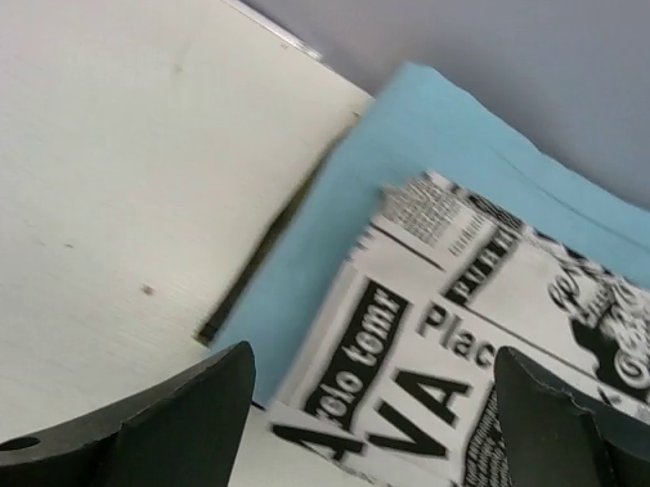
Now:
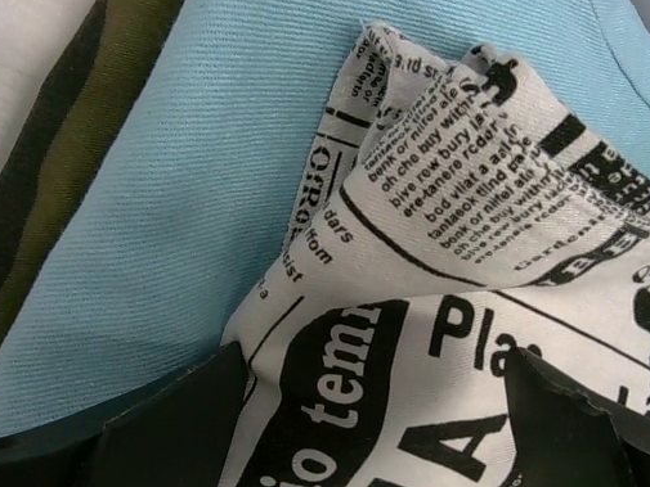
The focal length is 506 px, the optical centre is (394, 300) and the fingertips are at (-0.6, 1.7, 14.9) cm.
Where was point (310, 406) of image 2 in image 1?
[347, 347]
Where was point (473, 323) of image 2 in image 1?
[445, 321]
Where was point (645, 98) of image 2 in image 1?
[566, 204]
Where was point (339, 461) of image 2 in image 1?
[364, 385]
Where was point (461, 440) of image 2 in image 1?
[435, 390]
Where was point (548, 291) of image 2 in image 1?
[497, 309]
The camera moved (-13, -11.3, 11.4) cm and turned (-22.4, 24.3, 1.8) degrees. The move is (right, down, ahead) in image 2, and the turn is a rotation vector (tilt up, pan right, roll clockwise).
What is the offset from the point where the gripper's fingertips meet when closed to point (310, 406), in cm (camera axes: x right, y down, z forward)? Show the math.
In image 1: (347, 347)
Lens distortion: small
With the camera's turn undone = (347, 347) rotated by (22.4, -24.3, -1.8) degrees = (94, 139)
Disparity in y = 139 - 406 = -267 px
Pixels from centre = 139 - 300 = -161 px
Depth = (focal length * move down - pixels from centre * move ahead) / disparity = (506 * (-11.3) - (-161) * 11.4) / (-267) = (-5717.8 - (-1835.4)) / (-267) = -3882.4 / (-267) = 14.5 cm
Right of the camera = (x - centre x) * depth / focal length = (310 - 394) * 14.5 / 506 = -2.4 cm
Down from the camera = (y - centre y) * depth / focal length = (406 - 300) * 14.5 / 506 = 3.0 cm
From the fingertips = (right, down, depth) - fingertips = (-2.4, 3.0, 14.5) - (-0.6, 1.7, 14.9) = (-1.8, 1.3, -0.4) cm
Would closing now pinch that exact spot? yes
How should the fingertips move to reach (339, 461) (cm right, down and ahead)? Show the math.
In image 1: (364, 385)
Lens distortion: small
With the camera's turn undone = (364, 385) rotated by (22.4, -24.3, -1.8) degrees = (123, 184)
Disparity in y = 184 - 461 = -277 px
Pixels from centre = 184 - 300 = -116 px
Depth = (focal length * move down - pixels from centre * move ahead) / disparity = (506 * (-11.3) - (-116) * 11.4) / (-277) = (-5717.8 - (-1322.4)) / (-277) = -4395.4 / (-277) = 15.9 cm
Right of the camera = (x - centre x) * depth / focal length = (339 - 394) * 15.9 / 506 = -1.7 cm
Down from the camera = (y - centre y) * depth / focal length = (461 - 300) * 15.9 / 506 = 5.1 cm
From the fingertips = (right, down, depth) - fingertips = (-1.7, 5.1, 15.9) - (-0.6, 1.7, 14.9) = (-1.1, 3.4, 1.0) cm
Would closing now pinch that exact spot? no
